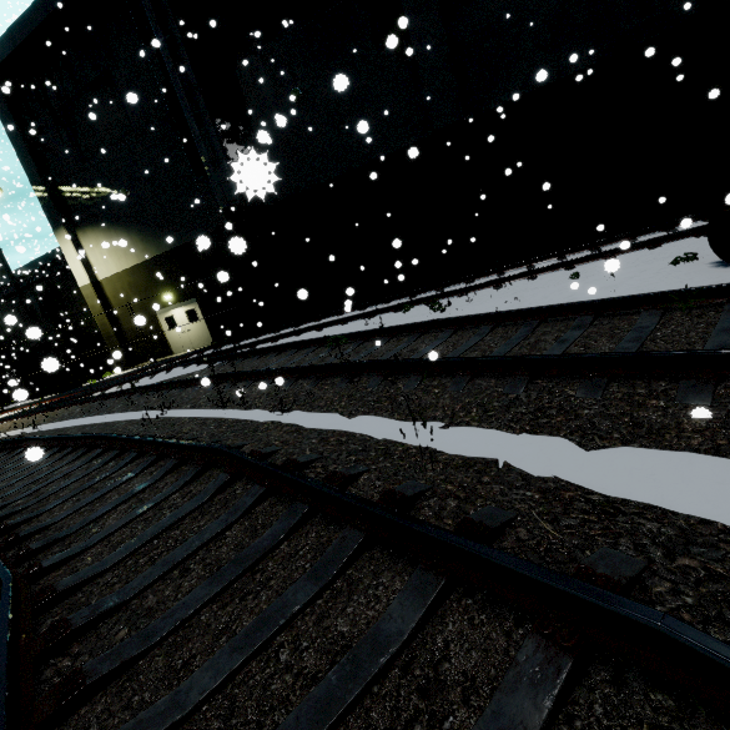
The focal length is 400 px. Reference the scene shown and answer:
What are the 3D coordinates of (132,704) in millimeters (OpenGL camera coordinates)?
(-1253, -1828, -2179)

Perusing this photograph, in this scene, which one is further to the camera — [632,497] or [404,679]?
[632,497]

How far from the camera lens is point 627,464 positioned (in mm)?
2920

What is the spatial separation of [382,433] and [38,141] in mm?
25312

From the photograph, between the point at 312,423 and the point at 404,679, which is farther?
the point at 312,423

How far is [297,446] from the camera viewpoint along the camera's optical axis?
478 cm

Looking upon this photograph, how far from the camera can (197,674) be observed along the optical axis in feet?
7.18

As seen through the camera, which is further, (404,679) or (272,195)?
(272,195)

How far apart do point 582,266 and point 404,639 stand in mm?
9772

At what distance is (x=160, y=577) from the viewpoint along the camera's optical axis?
313 centimetres

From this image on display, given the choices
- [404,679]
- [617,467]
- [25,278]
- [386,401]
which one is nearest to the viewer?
[404,679]

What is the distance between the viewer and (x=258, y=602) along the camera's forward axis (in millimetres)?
2617

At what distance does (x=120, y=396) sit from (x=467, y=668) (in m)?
13.2

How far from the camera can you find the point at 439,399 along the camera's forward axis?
483 centimetres

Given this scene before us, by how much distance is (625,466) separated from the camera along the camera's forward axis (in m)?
2.91

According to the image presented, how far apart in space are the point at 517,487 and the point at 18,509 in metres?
6.52

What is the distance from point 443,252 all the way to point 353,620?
13.4m

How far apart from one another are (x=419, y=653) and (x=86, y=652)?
2243 mm

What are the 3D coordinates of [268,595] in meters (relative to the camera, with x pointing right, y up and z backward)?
(-0.63, -1.51, -2.64)

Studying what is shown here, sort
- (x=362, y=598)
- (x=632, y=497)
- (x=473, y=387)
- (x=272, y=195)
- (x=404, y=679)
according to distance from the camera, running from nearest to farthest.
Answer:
(x=404, y=679)
(x=362, y=598)
(x=632, y=497)
(x=473, y=387)
(x=272, y=195)

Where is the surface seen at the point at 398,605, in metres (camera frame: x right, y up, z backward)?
(0.18, -1.29, -2.20)

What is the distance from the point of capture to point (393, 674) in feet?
6.35

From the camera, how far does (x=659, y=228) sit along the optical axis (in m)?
10.7
